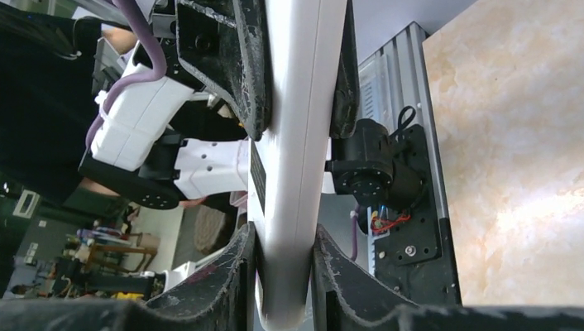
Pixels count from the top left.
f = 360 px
farther one between the spot at column 25, row 218 and the spot at column 527, row 62 - the spot at column 25, row 218
farther one between the spot at column 84, row 226 and the spot at column 335, row 292 - the spot at column 84, row 226
farther one between the spot at column 480, row 88 and the spot at column 117, row 143 - the spot at column 480, row 88
distance from the spot at column 117, row 143 to the spot at column 480, row 88 - 44.1 cm
distance between the spot at column 25, row 218 and the spot at column 335, row 292 - 505.7 cm
the spot at column 236, row 184 observed depth - 44.1 cm
the spot at column 84, row 226 to the spot at column 527, row 62 straight line - 474.0 cm
